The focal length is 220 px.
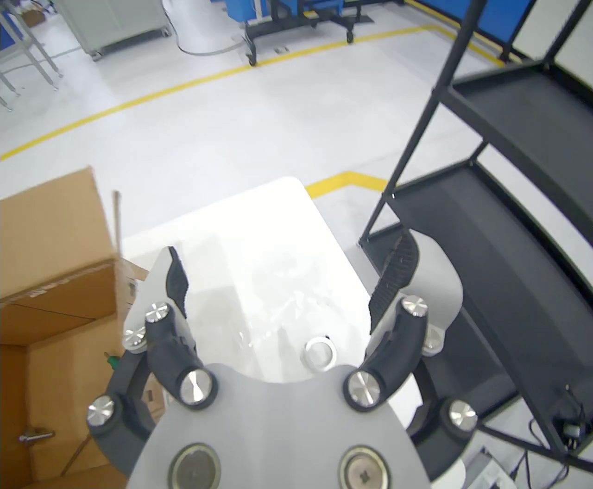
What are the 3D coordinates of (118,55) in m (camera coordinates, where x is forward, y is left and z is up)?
(2.139, 1.789, 1.916)

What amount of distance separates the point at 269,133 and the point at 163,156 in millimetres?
735

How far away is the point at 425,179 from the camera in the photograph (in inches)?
28.26

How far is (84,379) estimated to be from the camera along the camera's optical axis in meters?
0.334

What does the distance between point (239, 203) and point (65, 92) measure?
2.799 m

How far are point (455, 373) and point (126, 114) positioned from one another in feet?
8.584

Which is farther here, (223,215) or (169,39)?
(169,39)

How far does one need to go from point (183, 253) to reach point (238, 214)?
0.129 meters

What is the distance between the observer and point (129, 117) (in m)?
1.680

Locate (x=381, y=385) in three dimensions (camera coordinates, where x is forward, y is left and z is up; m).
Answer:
(0.059, -0.026, -0.041)

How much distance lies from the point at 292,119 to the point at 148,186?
3.502 ft

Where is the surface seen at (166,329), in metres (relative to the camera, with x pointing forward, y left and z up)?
(0.074, 0.042, -0.031)

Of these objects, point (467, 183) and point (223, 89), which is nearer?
point (467, 183)

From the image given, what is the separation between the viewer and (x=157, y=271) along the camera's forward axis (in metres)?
0.099

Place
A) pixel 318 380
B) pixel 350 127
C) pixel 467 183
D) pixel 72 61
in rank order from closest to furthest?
pixel 318 380, pixel 467 183, pixel 350 127, pixel 72 61

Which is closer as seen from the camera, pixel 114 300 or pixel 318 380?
pixel 318 380

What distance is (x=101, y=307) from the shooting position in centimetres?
34.3

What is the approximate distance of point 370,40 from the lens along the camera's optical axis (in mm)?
2061

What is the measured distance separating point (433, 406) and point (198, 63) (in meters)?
2.717

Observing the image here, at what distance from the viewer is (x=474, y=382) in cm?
76.3

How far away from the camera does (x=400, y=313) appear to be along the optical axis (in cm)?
7.4

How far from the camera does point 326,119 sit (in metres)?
1.558

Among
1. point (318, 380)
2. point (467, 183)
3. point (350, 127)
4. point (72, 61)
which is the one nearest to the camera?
point (318, 380)
